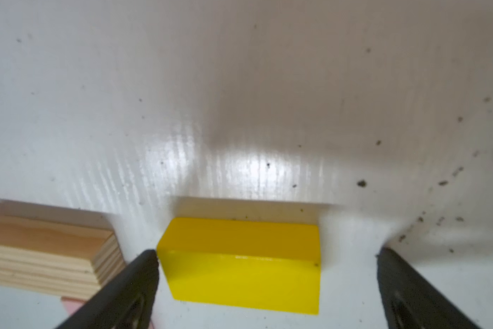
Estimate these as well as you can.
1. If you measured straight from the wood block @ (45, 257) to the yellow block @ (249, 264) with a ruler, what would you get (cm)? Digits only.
8.9
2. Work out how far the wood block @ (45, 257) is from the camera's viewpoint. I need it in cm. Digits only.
10.1
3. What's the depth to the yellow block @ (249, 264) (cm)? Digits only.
8.4
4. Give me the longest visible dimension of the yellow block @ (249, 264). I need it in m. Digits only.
0.059
